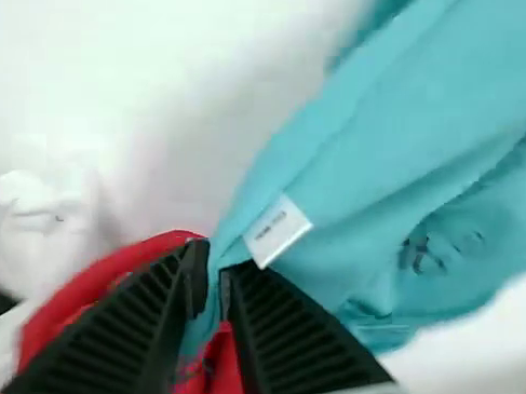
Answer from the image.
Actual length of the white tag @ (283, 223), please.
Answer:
0.015 meters.
